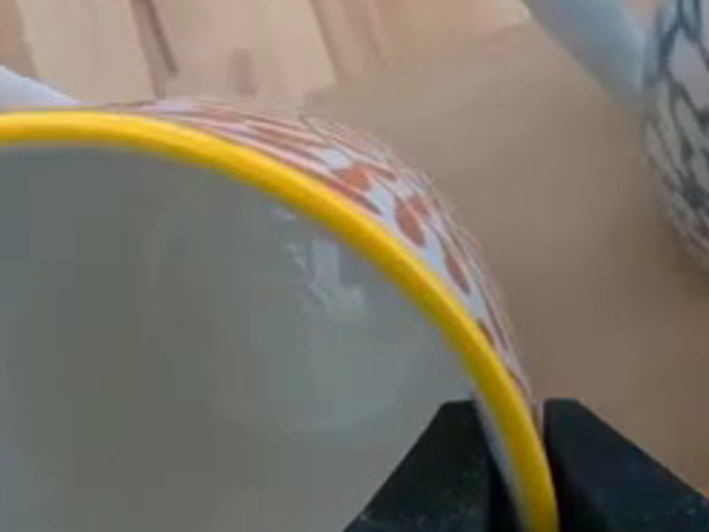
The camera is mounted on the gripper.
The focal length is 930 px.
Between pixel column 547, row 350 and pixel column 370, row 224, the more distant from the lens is pixel column 547, row 350.
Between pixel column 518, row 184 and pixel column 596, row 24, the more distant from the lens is pixel column 518, row 184.
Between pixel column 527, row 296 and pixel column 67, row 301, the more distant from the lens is pixel column 527, row 296.
